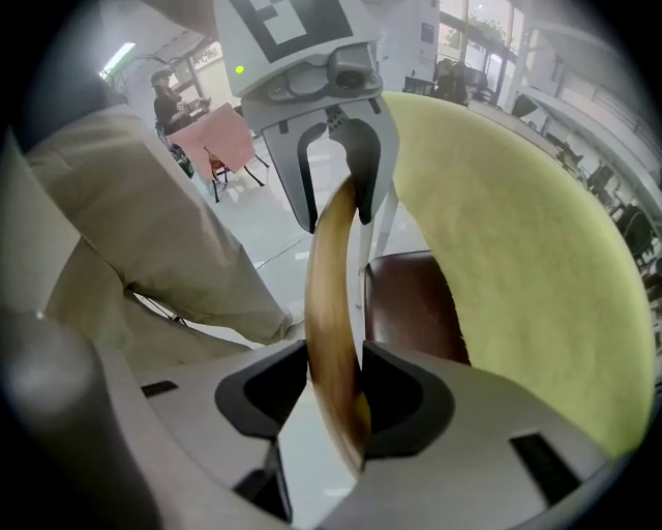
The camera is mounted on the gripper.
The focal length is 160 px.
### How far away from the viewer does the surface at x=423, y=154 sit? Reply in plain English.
Relative to the camera, the surface at x=423, y=154 sits at a depth of 20.1 cm.

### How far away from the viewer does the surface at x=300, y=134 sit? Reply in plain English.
Relative to the camera, the surface at x=300, y=134 sits at a depth of 8.7 cm.

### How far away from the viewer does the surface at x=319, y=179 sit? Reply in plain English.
Relative to the camera, the surface at x=319, y=179 sits at a depth of 152.1 cm.

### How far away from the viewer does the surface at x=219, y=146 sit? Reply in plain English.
Relative to the camera, the surface at x=219, y=146 sits at a depth of 98.6 cm.

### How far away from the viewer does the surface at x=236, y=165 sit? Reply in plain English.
Relative to the camera, the surface at x=236, y=165 sits at a depth of 118.4 cm.

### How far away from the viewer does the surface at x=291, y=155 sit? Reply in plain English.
Relative to the camera, the surface at x=291, y=155 sits at a depth of 9.5 cm.

